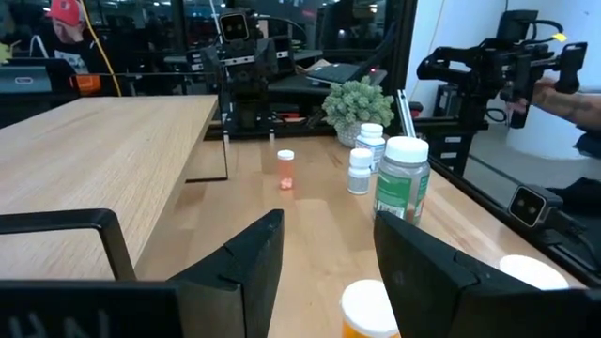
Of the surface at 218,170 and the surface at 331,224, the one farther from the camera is the surface at 218,170.
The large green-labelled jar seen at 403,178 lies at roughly 37 cm from the camera.
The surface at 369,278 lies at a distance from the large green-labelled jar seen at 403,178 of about 13 cm.
